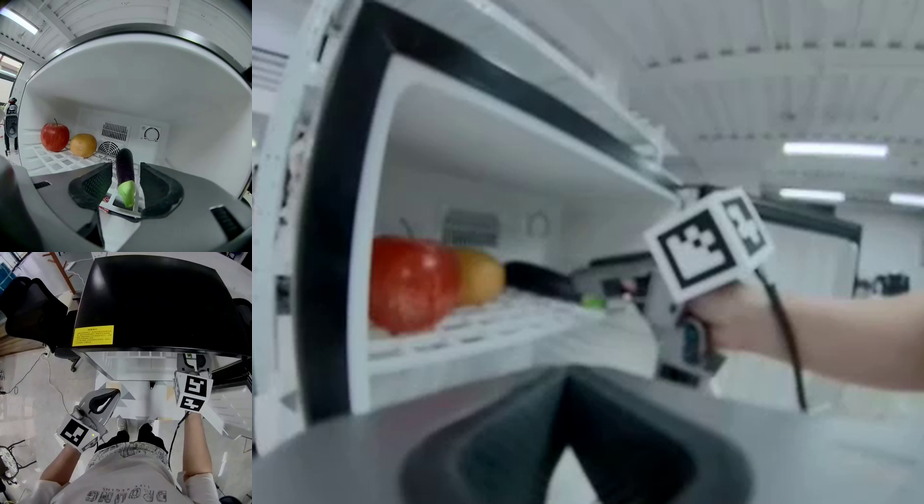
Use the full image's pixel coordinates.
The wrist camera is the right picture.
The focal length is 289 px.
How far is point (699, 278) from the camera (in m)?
0.212
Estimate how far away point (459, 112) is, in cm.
15.1
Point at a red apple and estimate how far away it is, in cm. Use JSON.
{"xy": [414, 283], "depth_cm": 18.0}
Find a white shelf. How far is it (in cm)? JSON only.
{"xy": [456, 329], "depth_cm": 21.8}
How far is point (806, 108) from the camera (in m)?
2.545
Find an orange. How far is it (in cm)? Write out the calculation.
Pixel: (480, 279)
Edges: (478, 252), (483, 305)
Size in pixels = √((483 − 478)² + (305 − 252)²) = 53 px
Real size ≈ 5.3 cm
Depth = focal length × real size / size in pixels = 289 × 5.3 / 53 = 28.9 cm
